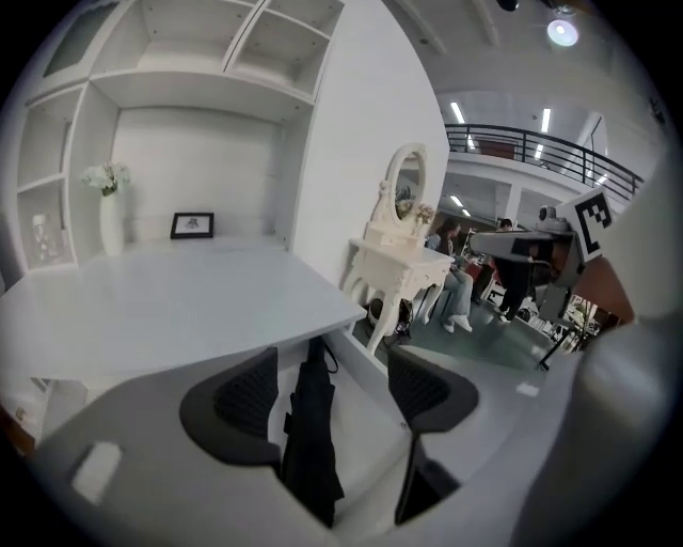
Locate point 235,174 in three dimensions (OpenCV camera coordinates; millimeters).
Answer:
(-396, -375, 507)

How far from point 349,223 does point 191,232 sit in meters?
0.82

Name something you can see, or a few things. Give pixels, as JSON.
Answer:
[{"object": "umbrella", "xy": [310, 427]}]

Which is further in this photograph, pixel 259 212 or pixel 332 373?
pixel 259 212

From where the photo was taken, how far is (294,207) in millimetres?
492

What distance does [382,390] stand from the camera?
9.08 inches

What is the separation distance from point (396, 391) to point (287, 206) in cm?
57.9

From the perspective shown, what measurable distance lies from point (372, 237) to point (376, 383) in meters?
0.93

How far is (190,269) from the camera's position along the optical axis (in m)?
0.29

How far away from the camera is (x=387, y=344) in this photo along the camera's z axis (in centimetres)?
119.2

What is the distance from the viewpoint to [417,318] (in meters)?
1.58

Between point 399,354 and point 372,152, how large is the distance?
44.35 inches

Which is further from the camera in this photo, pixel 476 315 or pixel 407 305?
pixel 476 315

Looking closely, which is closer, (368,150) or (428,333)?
(368,150)

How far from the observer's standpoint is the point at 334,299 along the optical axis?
324 millimetres

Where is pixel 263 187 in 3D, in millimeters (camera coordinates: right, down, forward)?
(-311, -350, 594)

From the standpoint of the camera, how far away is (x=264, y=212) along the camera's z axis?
2.099ft

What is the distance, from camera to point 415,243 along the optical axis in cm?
134.5
